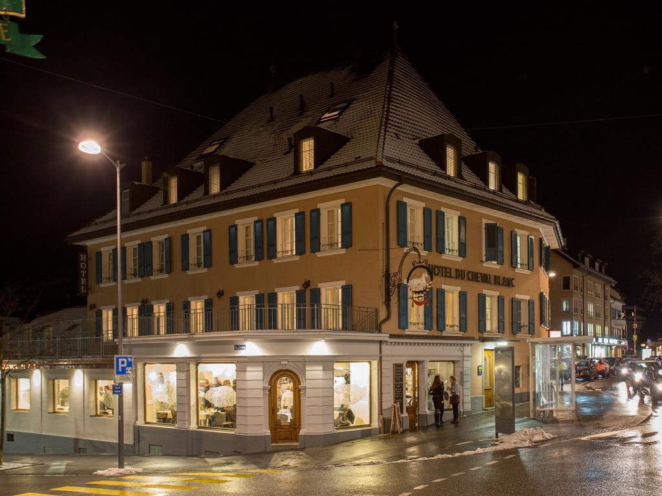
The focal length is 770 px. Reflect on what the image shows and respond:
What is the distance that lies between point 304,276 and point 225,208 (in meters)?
5.55

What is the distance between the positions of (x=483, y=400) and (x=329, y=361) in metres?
10.4

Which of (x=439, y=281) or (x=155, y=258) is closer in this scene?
(x=439, y=281)

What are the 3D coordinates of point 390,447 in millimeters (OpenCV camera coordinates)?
(1771, 5924, 22844)

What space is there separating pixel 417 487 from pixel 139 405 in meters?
17.5

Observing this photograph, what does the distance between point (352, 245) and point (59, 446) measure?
17413mm

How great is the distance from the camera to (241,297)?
3262 centimetres

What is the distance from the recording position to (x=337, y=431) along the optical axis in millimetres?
25625

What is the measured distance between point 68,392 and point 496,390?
2119 cm

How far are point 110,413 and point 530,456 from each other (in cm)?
2045

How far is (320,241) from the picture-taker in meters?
29.4

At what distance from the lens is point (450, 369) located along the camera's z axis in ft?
103

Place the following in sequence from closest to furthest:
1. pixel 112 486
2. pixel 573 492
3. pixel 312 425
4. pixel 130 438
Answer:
pixel 573 492, pixel 112 486, pixel 312 425, pixel 130 438

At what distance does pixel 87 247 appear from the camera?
139 feet

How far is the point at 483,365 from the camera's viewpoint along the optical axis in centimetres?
3312

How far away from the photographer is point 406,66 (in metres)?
35.6

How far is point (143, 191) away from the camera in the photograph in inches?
1592

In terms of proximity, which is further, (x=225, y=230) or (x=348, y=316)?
(x=225, y=230)

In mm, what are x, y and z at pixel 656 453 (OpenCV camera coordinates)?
(7752, 4904, 18375)

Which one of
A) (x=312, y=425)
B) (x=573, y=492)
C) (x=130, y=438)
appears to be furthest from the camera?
(x=130, y=438)

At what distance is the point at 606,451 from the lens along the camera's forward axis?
747 inches

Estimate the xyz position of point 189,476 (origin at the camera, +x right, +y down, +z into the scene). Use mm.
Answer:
(-3562, 5762, 19453)
